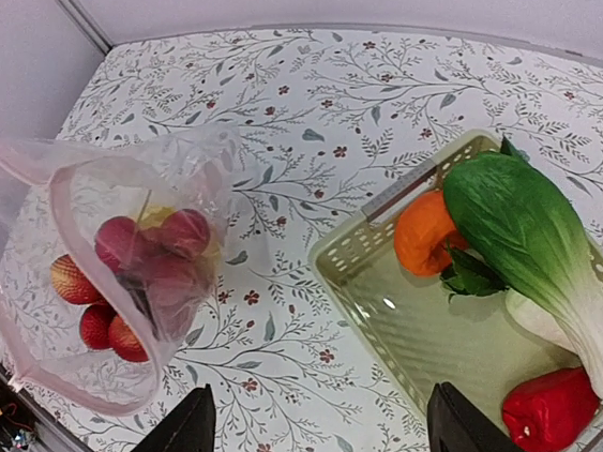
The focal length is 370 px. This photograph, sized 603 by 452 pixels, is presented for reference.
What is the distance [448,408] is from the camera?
0.251 ft

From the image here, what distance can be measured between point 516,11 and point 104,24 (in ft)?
2.718

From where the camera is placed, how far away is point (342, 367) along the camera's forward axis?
0.344 m

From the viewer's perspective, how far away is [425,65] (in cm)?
45.2

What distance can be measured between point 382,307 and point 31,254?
59.1cm

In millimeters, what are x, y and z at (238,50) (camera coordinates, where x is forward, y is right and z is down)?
(563, -109, -295)

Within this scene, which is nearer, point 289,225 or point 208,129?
point 289,225

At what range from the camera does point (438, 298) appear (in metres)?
0.340

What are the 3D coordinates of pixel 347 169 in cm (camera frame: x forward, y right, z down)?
(42.3, 5.4, -6.6)

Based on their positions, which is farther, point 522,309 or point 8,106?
point 8,106

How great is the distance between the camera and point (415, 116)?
0.426 meters

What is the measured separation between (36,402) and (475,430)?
620mm

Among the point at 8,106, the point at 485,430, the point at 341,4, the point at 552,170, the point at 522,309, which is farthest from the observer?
the point at 8,106

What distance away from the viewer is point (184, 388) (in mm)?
376

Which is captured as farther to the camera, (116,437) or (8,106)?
(8,106)

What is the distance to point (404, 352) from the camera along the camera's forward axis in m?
0.330

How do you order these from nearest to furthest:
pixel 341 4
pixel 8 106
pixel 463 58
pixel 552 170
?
pixel 552 170 < pixel 463 58 < pixel 341 4 < pixel 8 106

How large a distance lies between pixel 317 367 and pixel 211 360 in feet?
0.396

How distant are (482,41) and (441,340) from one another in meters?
0.422

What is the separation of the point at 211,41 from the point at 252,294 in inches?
18.58

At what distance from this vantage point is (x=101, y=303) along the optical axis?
215 millimetres

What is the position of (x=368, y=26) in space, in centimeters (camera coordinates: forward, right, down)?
(50.9, 10.4, -31.4)

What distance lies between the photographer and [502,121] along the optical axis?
1.285 feet
